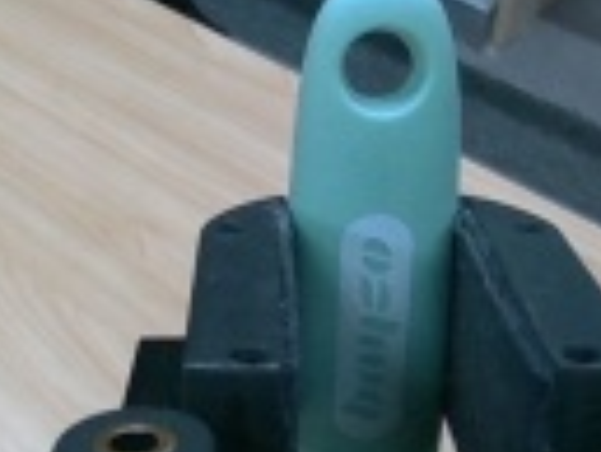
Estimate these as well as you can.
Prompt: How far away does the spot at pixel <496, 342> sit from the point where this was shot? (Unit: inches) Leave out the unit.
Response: 3.4

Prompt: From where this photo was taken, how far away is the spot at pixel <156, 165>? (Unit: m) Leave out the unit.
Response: 0.606

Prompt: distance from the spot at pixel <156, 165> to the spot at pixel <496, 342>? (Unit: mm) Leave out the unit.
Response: 531

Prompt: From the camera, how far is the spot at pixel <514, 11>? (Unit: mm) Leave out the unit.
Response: 1711

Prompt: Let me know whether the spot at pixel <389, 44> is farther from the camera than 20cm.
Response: No.

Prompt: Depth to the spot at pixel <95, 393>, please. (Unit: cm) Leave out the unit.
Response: 49.0

